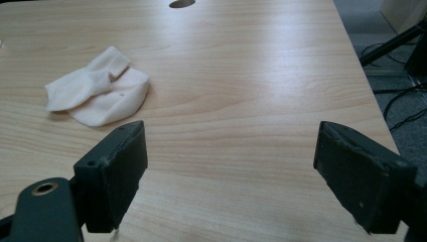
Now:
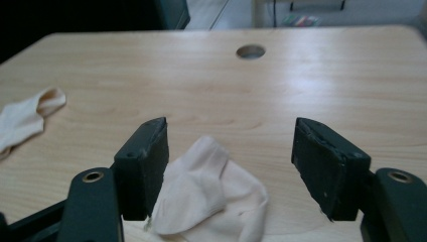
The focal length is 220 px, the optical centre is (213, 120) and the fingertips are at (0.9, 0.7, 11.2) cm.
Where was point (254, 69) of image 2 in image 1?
[182, 14]
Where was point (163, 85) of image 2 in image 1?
[96, 29]
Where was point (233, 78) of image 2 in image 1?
[159, 20]
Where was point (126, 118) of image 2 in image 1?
[54, 51]
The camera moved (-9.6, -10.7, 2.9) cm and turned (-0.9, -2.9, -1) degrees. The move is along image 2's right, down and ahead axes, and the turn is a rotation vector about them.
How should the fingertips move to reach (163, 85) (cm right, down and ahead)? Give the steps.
Same point in image 1: (96, 29)
Lens distortion: small
Without the rotation = (96, 29) rotated by (0.9, 2.9, 1) degrees = (111, 25)
Parallax in y = 25 - 85 = -60 px
Pixels from centre = 25 - 120 = -95 px
Depth = (focal length × move down - pixels from centre × move ahead) / parallax = (220 × (-10.7) - (-95) × 2.9) / (-60) = (-2354 - (-275.5)) / (-60) = -2078.5 / (-60) = 34.6 cm
Right of the camera = (x - centre x) × depth / focal length = (163 - 213) × 34.6 / 220 = -7.9 cm
Down from the camera = (y - centre y) × depth / focal length = (85 - 120) × 34.6 / 220 = -5.5 cm
Offset = (right, down, depth) - fingertips = (-7.9, -5.5, 34.6) - (0.9, 0.7, 11.2) = (-8.8, -6.2, 23.4) cm
Between the fingers? no
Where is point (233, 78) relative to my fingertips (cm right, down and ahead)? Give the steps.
Same point in image 1: (159, 20)
Lens distortion: small
Without the rotation = (159, 20) rotated by (0.9, 2.9, 1) degrees = (172, 16)
Parallax in y = 16 - 78 = -62 px
Pixels from centre = 16 - 120 = -104 px
Depth = (focal length × move down - pixels from centre × move ahead) / parallax = (220 × (-10.7) - (-104) × 2.9) / (-62) = (-2354 - (-301.6)) / (-62) = -2052.4 / (-62) = 33.1 cm
Right of the camera = (x - centre x) × depth / focal length = (233 - 213) × 33.1 / 220 = 3.0 cm
Down from the camera = (y - centre y) × depth / focal length = (78 - 120) × 33.1 / 220 = -6.3 cm
Offset = (right, down, depth) - fingertips = (3.0, -6.3, 33.1) - (0.9, 0.7, 11.2) = (2.1, -7.0, 21.9) cm
Between the fingers? no
